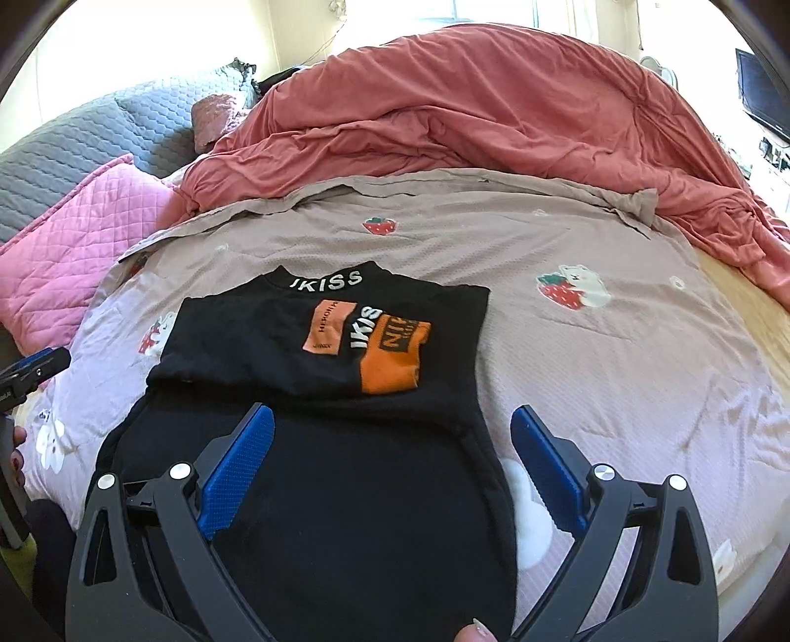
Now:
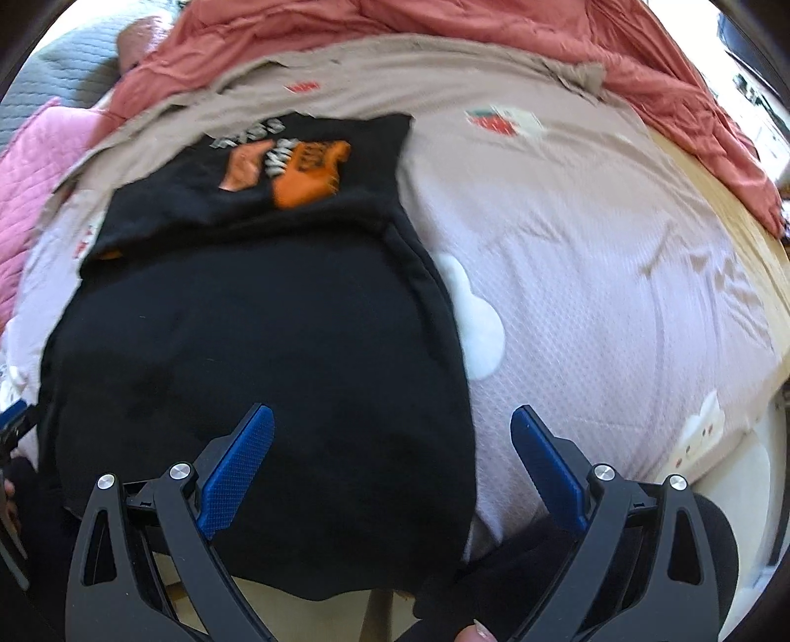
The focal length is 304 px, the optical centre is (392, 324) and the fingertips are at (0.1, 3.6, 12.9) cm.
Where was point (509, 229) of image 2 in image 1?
[571, 430]
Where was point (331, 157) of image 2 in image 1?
[413, 342]
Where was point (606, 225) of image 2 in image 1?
[655, 405]
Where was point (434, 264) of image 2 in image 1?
[504, 473]
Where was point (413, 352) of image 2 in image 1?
[477, 552]
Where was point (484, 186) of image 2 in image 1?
[552, 378]
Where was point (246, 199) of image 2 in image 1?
[331, 377]
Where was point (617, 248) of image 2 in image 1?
[662, 429]
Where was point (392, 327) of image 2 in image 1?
[463, 532]
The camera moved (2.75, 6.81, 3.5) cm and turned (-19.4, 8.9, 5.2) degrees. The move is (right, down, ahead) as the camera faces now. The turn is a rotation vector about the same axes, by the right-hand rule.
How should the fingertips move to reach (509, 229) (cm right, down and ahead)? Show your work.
Same point in image 1: (571, 430)
Lens distortion: too large to triangulate
Estimated depth ~ 20.8 cm
Right of the camera ~ 8.8 cm
Down from the camera ~ -7.2 cm
From the fingertips = (right, down, depth) - fingertips = (8.8, -7.2, 20.8) - (0.1, 3.6, 12.9) = (8.7, -10.8, 7.9) cm
If I closed now, would that point be between the fingertips? no
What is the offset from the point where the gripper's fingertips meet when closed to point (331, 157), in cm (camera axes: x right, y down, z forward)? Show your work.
Same point in image 1: (413, 342)
Lens distortion: too large to triangulate
Estimated depth ~ 23.4 cm
Right of the camera ~ -5.4 cm
Down from the camera ~ -14.7 cm
From the fingertips = (right, down, depth) - fingertips = (-5.4, -14.7, 23.4) - (0.1, 3.6, 12.9) = (-5.5, -18.3, 10.5) cm
If I closed now, would that point be between the fingertips? no
